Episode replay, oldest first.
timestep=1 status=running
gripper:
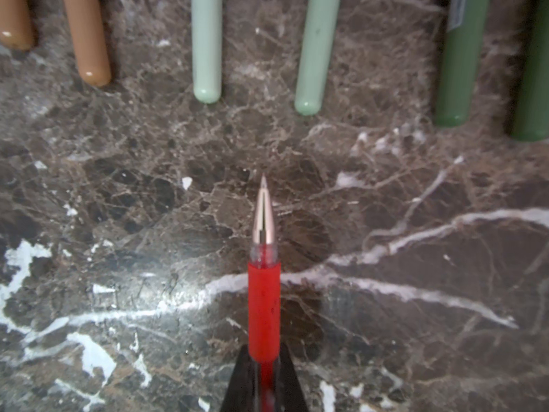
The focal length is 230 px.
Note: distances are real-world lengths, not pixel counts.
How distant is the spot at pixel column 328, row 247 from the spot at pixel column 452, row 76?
7.6 centimeters
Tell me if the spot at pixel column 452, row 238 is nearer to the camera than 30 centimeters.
yes
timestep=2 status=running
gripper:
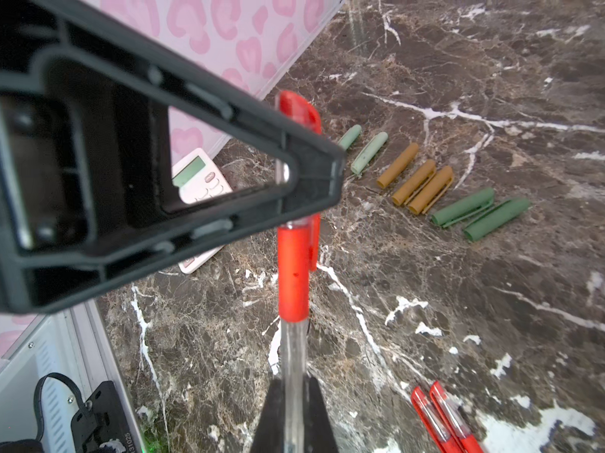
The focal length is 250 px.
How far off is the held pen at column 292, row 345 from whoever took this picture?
8.9 centimeters
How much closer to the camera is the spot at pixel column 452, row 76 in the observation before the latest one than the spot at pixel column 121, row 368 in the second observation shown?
24.8 centimeters
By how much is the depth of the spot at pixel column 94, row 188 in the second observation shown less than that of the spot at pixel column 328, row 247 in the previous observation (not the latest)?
4.5 centimeters
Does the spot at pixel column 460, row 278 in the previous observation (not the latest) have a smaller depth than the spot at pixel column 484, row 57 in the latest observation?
yes
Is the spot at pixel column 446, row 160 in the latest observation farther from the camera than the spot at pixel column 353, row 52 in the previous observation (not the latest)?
yes
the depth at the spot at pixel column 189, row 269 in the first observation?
10.1 centimeters
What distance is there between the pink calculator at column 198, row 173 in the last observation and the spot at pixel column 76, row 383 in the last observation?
33.6 centimeters
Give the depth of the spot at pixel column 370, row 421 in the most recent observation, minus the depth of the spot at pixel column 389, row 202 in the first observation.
12.9 centimeters
